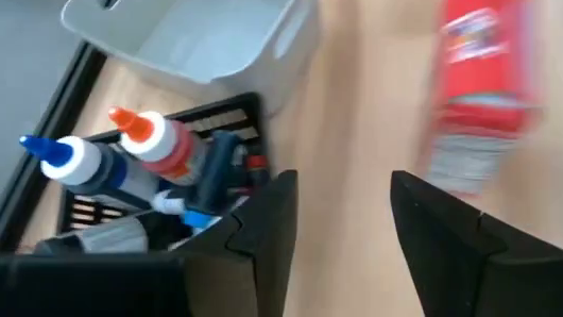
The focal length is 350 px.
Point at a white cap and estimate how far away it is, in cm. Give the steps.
Position in the image: (77, 171)
Edge pixels: (61, 182), (82, 139)
Size in the image = √((82 − 61)² + (182 − 139)²) = 48 px
True size ≈ 2.6 cm
Depth = focal length × true size ÷ size in the image = 350 × 2.6 ÷ 48 = 19.0 cm
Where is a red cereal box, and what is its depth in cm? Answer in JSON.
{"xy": [485, 104], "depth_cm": 13.8}
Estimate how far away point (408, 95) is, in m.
0.281
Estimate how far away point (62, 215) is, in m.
0.231
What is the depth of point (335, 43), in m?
0.317
